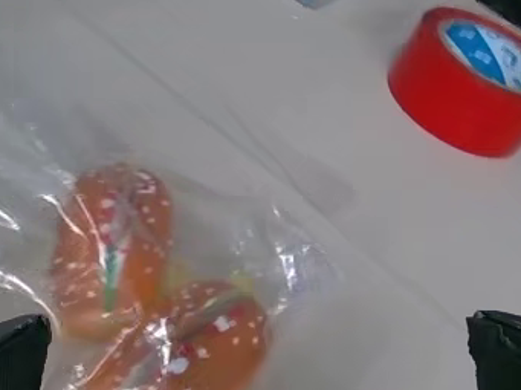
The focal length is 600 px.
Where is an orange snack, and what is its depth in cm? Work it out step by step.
Location: (115, 222)
Opposite edges: (57, 242), (166, 262)
Apparent size = sqrt((166 - 57)**2 + (262 - 242)**2) = 111 px
Actual size ~ 4.4 cm
Depth = focal length * actual size / apparent size = 600 * 4.4 / 111 = 23.8 cm
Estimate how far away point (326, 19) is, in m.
0.479
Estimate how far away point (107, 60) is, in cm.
35.3
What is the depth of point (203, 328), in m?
0.223
